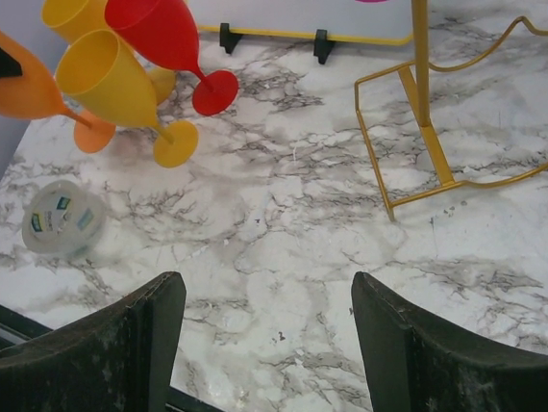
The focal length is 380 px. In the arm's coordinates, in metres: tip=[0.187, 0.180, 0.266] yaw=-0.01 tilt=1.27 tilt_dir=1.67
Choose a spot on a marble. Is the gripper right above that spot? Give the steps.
Marble: pixel (268, 223)
Going straight down, the gripper lands at: (367, 342)
Gap right in the picture ≈ -0.101 m
Gap up in the picture ≈ 0.140 m
Picture right, in the arm's axes = (cos(yaw), sin(yaw)) = (cos(-0.01), sin(-0.01)) = (1.000, -0.010)
Picture up, in the arm's axes = (-sin(yaw), cos(yaw)) = (0.010, 1.000)
Move = gap right × picture right + gap up × picture up = -0.101 × (1.000, -0.010) + 0.140 × (0.010, 1.000) = (-0.100, 0.141) m
New position = tip + move = (0.187, 0.180) + (-0.100, 0.141) = (0.087, 0.321) m
Distance to move = √((-0.100)² + 0.141²) = 0.173 m
Lined up (within 0.02 m)? 0.173 ≥ 0.02, so no
